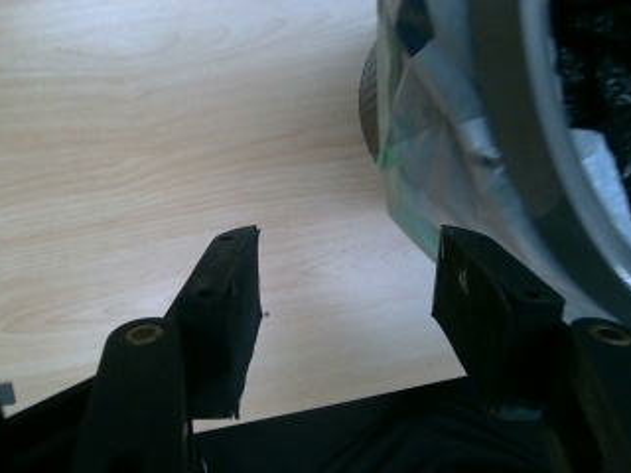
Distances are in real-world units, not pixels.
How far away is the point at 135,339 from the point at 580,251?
4.92 inches

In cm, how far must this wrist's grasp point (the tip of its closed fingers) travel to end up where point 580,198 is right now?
6.9

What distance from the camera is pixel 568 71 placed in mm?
229

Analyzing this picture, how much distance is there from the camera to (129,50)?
35.3 centimetres

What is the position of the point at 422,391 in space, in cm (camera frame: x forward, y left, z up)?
(47.9, -11.9, -17.3)

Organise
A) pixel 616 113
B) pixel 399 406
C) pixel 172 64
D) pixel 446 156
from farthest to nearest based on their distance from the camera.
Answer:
1. pixel 399 406
2. pixel 172 64
3. pixel 616 113
4. pixel 446 156

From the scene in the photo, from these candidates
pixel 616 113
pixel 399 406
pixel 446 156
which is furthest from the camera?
pixel 399 406

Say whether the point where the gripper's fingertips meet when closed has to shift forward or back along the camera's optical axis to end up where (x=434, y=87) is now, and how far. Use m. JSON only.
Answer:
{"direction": "forward", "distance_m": 0.030}

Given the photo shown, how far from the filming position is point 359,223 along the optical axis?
40.4 centimetres

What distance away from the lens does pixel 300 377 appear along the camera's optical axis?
423 mm

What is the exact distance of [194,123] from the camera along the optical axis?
36.9cm

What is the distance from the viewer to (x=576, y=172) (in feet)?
0.388

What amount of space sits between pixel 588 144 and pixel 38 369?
452 mm

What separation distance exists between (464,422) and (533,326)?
47.1 centimetres

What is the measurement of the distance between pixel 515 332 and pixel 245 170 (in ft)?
1.088

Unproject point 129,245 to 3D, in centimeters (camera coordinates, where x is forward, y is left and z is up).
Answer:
(38.0, 16.8, -0.8)

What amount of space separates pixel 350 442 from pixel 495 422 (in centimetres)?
16.8

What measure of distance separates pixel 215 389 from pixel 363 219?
1.101 feet

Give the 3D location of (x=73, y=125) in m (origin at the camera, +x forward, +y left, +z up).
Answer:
(0.357, 0.205, 0.095)

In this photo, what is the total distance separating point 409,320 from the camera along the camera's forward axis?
1.403 ft

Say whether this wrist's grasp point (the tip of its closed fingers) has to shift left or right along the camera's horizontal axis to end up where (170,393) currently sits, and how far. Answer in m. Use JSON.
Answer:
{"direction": "left", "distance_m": 0.027}

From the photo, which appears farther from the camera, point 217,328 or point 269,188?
point 269,188

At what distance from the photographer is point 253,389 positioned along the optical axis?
419mm

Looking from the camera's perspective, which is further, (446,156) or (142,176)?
(142,176)

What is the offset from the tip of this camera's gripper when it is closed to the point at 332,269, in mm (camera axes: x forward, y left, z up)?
(295, -8, -23)

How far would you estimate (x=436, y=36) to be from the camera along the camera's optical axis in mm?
135
